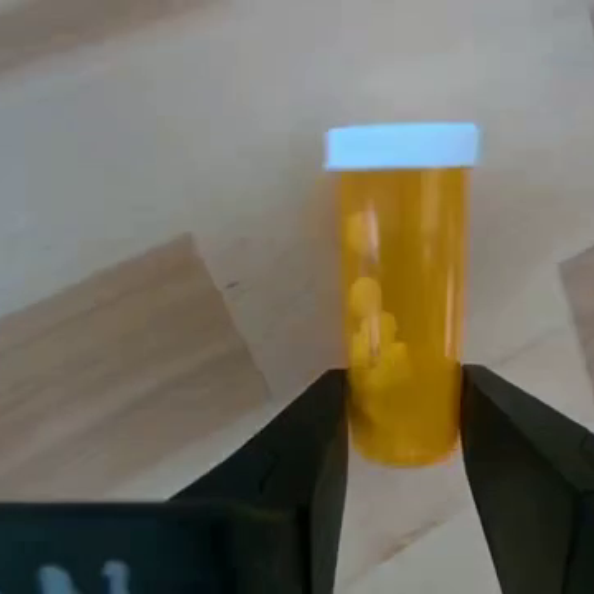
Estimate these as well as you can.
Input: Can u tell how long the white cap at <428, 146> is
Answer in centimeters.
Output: 2.5 centimeters
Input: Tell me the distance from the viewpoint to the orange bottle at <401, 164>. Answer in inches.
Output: 3.3 inches
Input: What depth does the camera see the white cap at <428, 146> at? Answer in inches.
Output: 3.2 inches
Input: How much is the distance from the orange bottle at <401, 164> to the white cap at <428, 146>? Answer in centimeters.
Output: 0.5 centimeters
